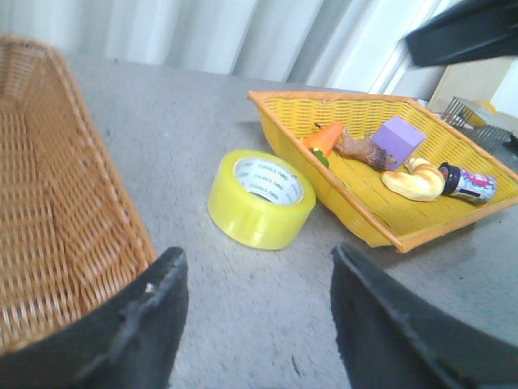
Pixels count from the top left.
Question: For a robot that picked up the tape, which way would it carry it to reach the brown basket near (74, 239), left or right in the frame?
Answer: Left.

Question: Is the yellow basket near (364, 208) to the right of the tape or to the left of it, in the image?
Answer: Right.

